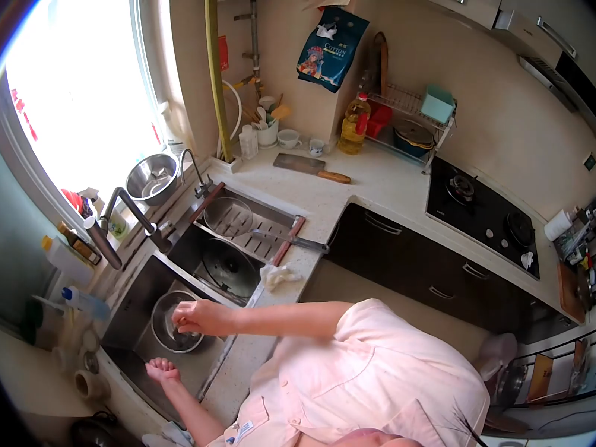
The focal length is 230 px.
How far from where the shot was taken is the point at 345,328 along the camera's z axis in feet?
1.020

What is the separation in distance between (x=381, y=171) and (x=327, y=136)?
0.277 meters

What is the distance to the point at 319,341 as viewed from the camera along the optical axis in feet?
1.118

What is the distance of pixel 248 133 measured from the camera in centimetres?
84.4

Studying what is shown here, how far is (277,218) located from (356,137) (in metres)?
0.470

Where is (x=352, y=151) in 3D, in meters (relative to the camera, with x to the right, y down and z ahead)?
(0.246, -0.331, 0.989)

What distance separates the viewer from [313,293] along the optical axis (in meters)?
1.377

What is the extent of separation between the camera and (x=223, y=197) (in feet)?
2.792

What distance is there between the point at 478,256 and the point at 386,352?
83.8 centimetres

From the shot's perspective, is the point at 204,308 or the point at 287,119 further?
the point at 287,119

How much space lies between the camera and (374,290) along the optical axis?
1.353 m

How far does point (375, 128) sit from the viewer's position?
3.063 ft

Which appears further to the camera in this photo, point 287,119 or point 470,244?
point 287,119

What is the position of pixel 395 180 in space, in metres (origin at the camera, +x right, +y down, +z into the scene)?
(0.412, -0.186, 0.902)

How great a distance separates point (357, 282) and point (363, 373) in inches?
47.89

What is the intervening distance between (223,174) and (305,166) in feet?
1.136

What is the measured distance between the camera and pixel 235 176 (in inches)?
33.91

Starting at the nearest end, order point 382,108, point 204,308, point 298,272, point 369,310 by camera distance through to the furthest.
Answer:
point 369,310 < point 204,308 < point 298,272 < point 382,108

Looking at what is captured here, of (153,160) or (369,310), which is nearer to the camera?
(369,310)

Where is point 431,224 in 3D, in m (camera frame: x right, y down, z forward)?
(0.520, 0.001, 0.787)

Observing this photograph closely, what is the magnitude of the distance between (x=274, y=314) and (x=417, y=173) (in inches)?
35.87

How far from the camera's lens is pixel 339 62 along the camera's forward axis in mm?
565

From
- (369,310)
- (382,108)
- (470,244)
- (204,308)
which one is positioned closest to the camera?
(369,310)
